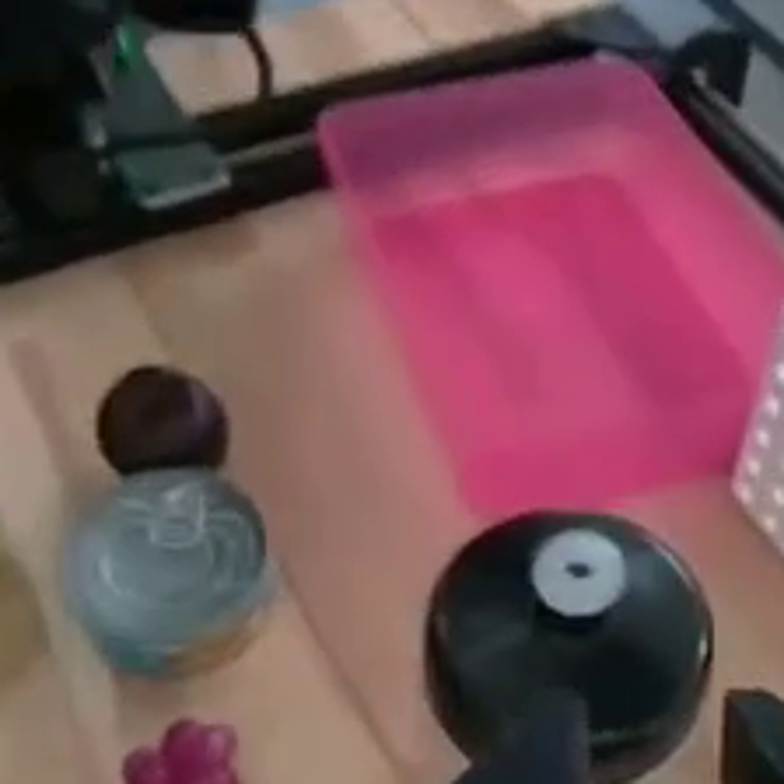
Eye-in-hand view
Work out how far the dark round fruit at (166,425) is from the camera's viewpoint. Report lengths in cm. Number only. 49
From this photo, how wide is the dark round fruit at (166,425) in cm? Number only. 5
